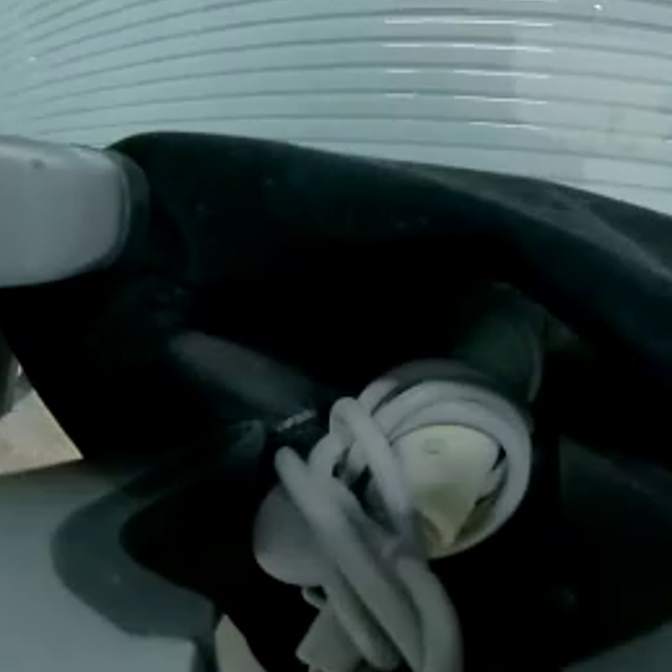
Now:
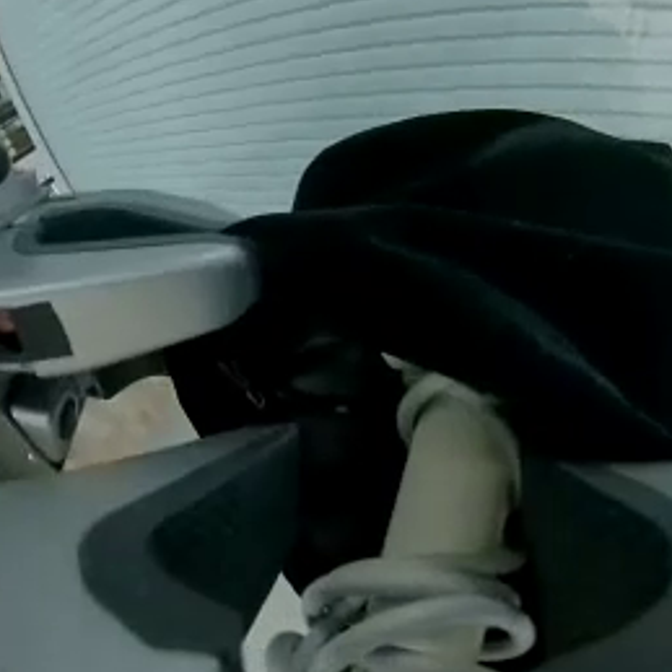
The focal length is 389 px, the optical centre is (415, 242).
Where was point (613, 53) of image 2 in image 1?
[585, 172]
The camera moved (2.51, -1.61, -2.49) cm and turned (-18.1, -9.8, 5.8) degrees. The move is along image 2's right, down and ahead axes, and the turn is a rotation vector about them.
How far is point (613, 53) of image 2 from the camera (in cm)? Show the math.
Same point in image 1: (585, 172)
Lens distortion: too large to triangulate
Depth ≈ 28.5 cm
